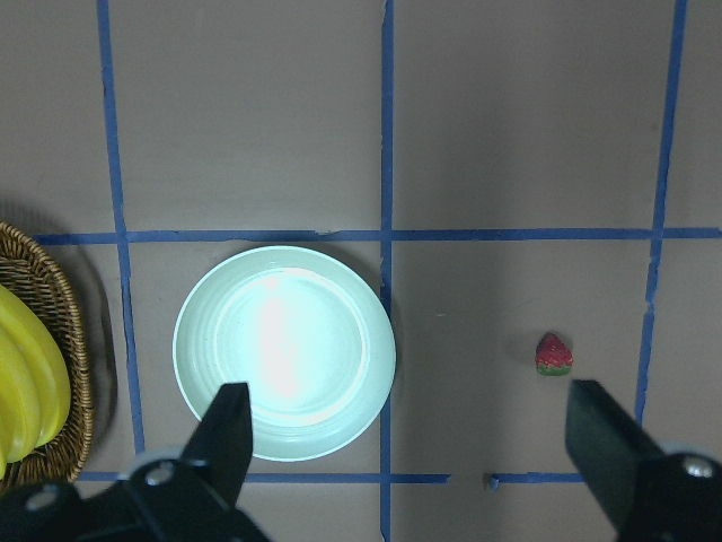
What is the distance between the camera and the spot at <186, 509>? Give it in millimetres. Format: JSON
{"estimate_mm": 86}
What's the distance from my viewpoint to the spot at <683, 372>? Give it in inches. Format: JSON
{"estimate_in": 19.3}
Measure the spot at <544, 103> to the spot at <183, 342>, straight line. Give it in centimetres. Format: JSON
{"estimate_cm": 38.0}
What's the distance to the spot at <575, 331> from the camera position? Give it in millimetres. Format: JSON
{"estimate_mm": 484}
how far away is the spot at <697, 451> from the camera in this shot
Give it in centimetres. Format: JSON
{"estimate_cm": 50.3}
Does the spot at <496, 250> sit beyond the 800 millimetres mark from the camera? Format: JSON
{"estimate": false}
